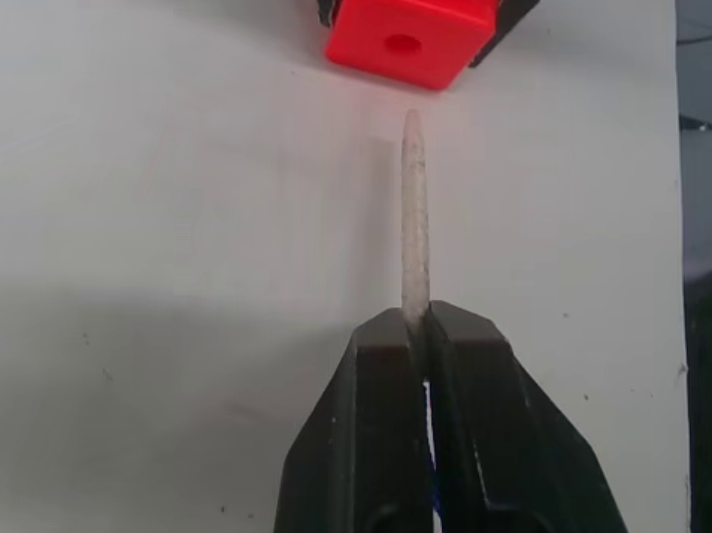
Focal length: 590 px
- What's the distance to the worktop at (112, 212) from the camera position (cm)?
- approximately 10.8 cm
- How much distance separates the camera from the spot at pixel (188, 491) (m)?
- approximately 0.100 m
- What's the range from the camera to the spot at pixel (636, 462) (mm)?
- approximately 123 mm
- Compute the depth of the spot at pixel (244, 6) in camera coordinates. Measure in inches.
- approximately 4.9 in
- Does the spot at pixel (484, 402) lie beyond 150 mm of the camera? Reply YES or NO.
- NO
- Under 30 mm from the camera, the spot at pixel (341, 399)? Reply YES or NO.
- NO
